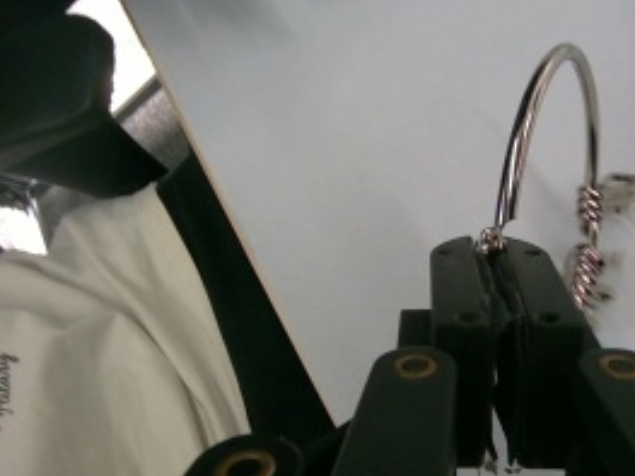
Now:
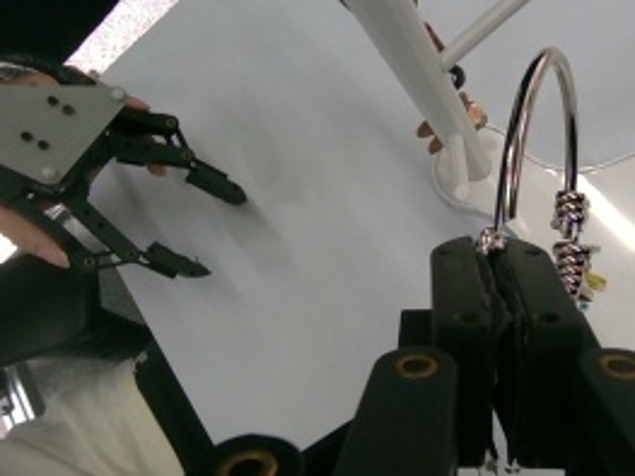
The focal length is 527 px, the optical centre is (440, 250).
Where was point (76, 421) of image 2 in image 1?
[82, 234]
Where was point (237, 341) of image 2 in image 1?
[285, 88]
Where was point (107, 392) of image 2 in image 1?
[123, 206]
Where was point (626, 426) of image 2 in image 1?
on the gripper
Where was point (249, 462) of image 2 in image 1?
on the gripper
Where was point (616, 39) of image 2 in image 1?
out of view
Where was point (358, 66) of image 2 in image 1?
out of view
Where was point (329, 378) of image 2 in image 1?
[409, 122]
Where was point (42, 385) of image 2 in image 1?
hidden
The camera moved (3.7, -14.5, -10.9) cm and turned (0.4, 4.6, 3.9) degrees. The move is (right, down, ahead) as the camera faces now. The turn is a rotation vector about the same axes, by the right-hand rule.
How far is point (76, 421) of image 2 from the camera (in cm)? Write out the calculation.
In image 1: (82, 234)
Lens distortion: small
Without the rotation = (82, 234) rotated by (-0.4, -4.6, -3.9) degrees = (16, 264)
Disparity in y = 264 - 421 = -157 px
Pixels from centre = 264 - 250 = 14 px
Depth = (focal length * move down - pixels from centre * move ahead) / disparity = (527 * (-14.5) - 14 * (-10.9)) / (-157) = (-7641.5 - (-152.6)) / (-157) = -7488.9 / (-157) = 47.7 cm
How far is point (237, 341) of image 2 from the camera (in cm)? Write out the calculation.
In image 1: (285, 88)
Lens distortion: small
Without the rotation = (285, 88) rotated by (-0.4, -4.6, -3.9) degrees = (227, 100)
Disparity in y = 100 - 341 = -241 px
Pixels from centre = 100 - 250 = -150 px
Depth = (focal length * move down - pixels from centre * move ahead) / disparity = (527 * (-14.5) - (-150) * (-10.9)) / (-241) = (-7641.5 - 1635) / (-241) = -9276.5 / (-241) = 38.5 cm
